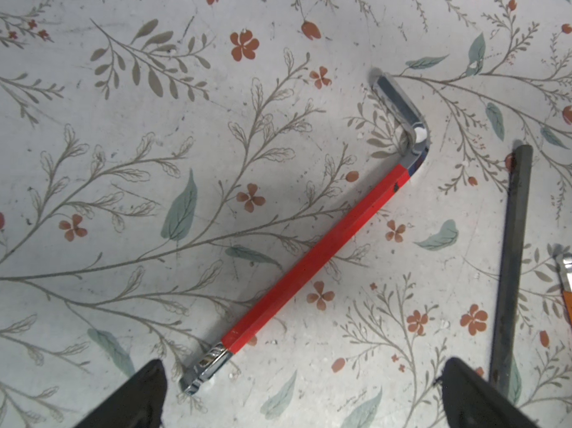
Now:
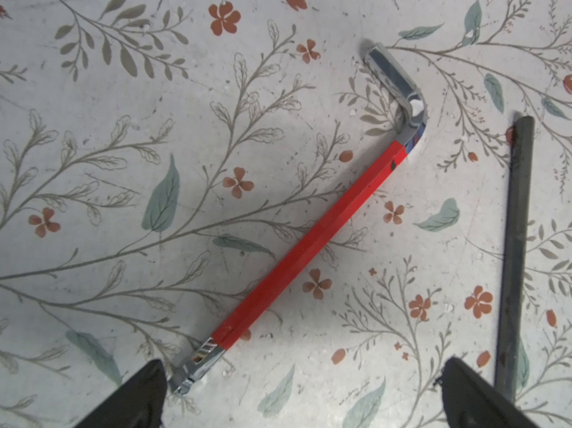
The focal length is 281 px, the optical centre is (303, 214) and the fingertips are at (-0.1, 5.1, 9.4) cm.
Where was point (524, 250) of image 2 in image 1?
[519, 272]
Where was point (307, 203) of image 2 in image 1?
[313, 219]
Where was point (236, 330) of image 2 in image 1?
[243, 335]
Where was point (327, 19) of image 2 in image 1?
[338, 48]
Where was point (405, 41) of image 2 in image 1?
[412, 71]
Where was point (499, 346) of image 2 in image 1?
[492, 364]
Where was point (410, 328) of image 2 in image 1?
[407, 342]
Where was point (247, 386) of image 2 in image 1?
[251, 388]
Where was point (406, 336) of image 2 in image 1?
[403, 349]
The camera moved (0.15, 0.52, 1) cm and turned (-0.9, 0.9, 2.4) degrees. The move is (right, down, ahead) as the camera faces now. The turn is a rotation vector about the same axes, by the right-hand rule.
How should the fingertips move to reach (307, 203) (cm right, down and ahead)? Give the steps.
Same point in image 1: (313, 219)
Lens distortion: small, but non-square pixels can throw off triangulation
Depth by eye ≈ 14.6 cm
Right of the camera = (x − centre x) × depth ÷ focal length = (307 − 303) × 14.6 ÷ 281 = 0.2 cm
Down from the camera = (y − centre y) × depth ÷ focal length = (203 − 214) × 14.6 ÷ 281 = -0.6 cm
Offset = (right, down, depth) − fingertips = (0.2, -0.6, 14.6) − (-0.1, 5.1, 9.4) = (0.3, -5.7, 5.2) cm
Between the fingers? no
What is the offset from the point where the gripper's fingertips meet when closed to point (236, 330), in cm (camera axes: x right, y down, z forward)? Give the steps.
Same point in image 1: (243, 335)
Lens distortion: small
With the camera's turn undone = (243, 335) rotated by (0.9, -0.9, -2.4) degrees = (244, 333)
Shift in x = 244 − 236 = 8 px, too small to triangulate
Depth by eye ≈ 12.7 cm
Right of the camera ≈ -3.1 cm
Down from the camera ≈ 4.9 cm
Offset = (right, down, depth) − fingertips = (-3.1, 4.9, 12.7) − (-0.1, 5.1, 9.4) = (-3.0, -0.2, 3.3) cm
Between the fingers? no
